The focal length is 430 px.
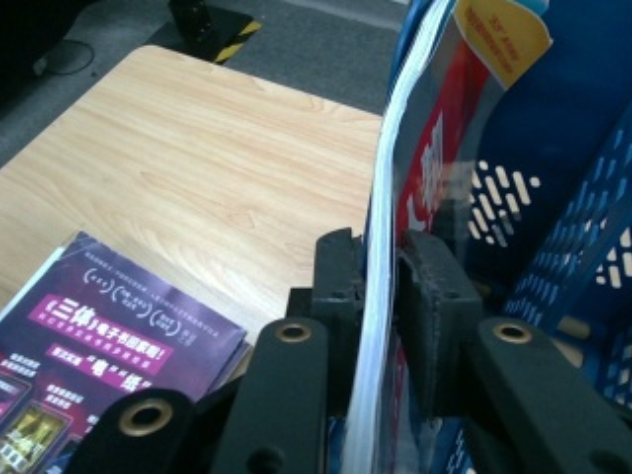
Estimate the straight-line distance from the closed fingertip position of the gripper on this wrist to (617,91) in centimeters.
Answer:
15.9

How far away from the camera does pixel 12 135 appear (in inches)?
57.31

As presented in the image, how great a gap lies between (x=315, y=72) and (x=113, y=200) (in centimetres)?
111.9

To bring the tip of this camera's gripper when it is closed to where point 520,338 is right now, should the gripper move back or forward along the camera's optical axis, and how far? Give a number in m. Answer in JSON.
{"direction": "back", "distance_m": 0.044}

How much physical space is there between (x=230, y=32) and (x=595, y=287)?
62.81 inches

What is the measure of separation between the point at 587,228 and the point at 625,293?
0.168m

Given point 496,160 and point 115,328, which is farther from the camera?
point 115,328

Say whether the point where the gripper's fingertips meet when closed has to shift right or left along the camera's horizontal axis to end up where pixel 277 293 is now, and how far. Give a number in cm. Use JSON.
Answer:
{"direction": "left", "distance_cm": 4.9}

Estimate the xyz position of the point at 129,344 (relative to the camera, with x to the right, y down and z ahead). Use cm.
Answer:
(-14.8, 8.6, 34.8)

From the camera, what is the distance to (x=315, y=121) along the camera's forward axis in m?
0.492

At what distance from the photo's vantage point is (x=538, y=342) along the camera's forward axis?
66 millimetres

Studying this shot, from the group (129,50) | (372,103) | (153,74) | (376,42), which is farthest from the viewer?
(129,50)

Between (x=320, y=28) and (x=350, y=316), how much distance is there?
1.669 m

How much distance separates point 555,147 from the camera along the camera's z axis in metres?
0.224

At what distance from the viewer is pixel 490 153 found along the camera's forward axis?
25.2 cm

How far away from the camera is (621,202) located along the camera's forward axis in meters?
0.141

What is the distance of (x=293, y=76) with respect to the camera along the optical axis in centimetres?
144.5

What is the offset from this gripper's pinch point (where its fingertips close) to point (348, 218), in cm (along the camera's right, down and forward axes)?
(1.8, -2.5, 30.9)

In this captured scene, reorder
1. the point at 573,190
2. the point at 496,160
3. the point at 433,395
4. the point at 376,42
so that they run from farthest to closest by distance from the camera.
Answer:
the point at 376,42 → the point at 496,160 → the point at 573,190 → the point at 433,395

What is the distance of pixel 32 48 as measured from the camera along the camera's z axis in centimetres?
150.4

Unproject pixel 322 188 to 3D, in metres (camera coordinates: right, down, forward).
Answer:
(0.008, -0.050, 0.442)

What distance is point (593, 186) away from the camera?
188mm

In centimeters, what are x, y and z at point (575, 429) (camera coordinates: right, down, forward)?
(3.1, 2.3, 4.8)

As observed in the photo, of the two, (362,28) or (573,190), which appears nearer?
(573,190)

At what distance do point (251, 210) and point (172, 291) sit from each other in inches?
4.59

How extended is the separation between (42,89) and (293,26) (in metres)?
0.920
